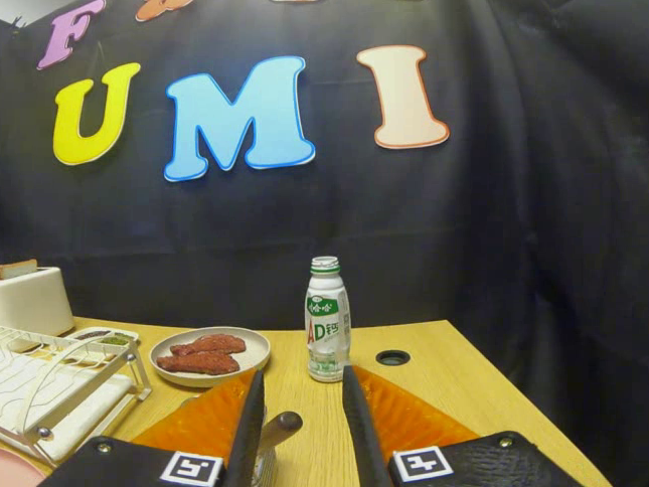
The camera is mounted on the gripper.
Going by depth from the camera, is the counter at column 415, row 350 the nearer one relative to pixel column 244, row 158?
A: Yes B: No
A
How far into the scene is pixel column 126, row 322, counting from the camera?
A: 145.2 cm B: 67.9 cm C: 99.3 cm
B
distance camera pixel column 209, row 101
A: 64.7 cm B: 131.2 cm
A
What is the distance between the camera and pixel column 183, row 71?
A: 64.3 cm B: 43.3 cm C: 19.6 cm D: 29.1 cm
A
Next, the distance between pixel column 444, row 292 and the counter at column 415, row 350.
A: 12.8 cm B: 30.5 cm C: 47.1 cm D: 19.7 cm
D
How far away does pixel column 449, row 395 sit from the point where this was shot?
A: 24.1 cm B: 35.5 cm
B
